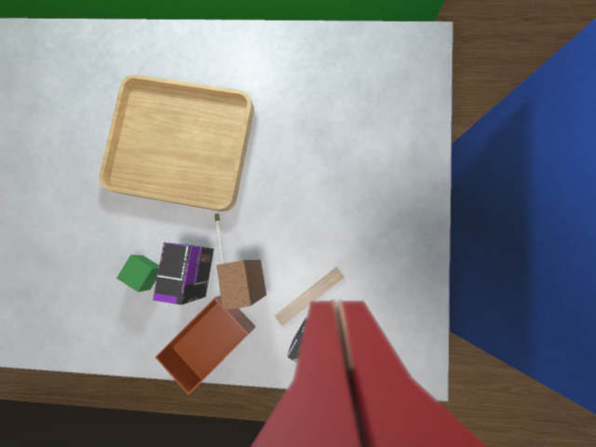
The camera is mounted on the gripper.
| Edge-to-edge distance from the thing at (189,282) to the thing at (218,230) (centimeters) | 0.7 |
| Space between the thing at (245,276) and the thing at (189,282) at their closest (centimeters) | 4.3 |
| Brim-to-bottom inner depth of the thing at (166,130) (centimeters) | 1.9 |
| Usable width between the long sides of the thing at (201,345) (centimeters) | 6.5 |
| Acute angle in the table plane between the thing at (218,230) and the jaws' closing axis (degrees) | 82 |
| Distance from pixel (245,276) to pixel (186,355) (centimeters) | 20.8 |
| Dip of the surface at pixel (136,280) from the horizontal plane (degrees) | 0 |
